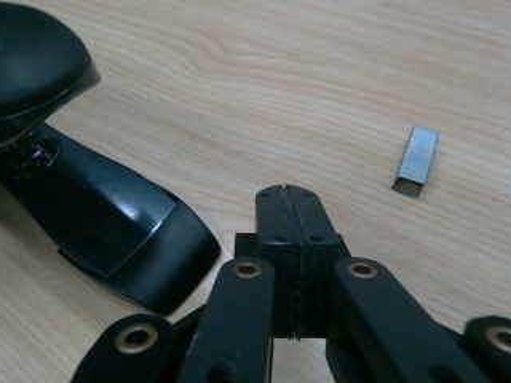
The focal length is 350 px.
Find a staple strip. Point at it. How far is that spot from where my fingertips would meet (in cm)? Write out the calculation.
Where the fingertips would meet: at (282, 211), depth ~ 11.2 cm
Staple strip: at (415, 160), depth ~ 16.3 cm
Forward = object depth - fingertip depth = 16.3 - 11.2 = 5.1 cm
Right of the fingertips ~ 6.7 cm
Down from the fingertips ~ -2.1 cm
Total distance = sqrt(forward**2 + right**2 + down**2) = sqrt(5.1**2 + 6.7**2 + (-2.1)**2) = 8.7 cm
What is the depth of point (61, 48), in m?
0.08
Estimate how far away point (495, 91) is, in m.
0.20
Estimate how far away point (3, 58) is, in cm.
7.2
